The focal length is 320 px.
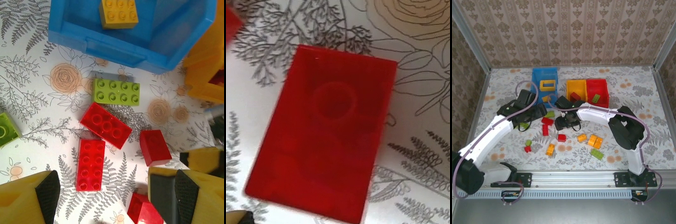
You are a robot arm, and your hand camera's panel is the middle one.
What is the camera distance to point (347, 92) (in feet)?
0.305

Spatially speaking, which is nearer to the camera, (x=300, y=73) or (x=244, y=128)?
(x=300, y=73)

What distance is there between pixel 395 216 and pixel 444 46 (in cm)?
6.1

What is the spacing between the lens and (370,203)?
0.116 m

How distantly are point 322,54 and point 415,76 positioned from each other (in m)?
0.030

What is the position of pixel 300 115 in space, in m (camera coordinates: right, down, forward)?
(-0.011, 0.001, 0.093)

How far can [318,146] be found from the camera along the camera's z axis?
0.089 metres

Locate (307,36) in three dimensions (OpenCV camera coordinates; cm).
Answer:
(-1.0, -2.5, 10.8)

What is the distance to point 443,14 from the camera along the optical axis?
9.6cm

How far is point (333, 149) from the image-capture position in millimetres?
88

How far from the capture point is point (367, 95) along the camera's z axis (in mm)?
92

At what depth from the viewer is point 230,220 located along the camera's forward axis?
8.4 centimetres

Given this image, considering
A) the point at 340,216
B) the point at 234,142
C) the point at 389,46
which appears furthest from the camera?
the point at 234,142

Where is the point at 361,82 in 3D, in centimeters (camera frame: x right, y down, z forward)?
(0.7, -0.9, 9.3)

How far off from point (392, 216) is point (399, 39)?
62mm

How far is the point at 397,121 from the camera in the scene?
107mm

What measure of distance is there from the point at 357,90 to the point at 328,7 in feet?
0.102

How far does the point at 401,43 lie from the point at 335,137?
0.122 feet

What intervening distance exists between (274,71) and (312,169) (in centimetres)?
4.3

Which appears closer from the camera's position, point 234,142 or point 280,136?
point 280,136

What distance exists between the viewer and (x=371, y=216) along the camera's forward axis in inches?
4.62

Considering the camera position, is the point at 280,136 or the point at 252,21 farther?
the point at 252,21

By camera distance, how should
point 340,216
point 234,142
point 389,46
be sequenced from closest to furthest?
point 340,216, point 389,46, point 234,142
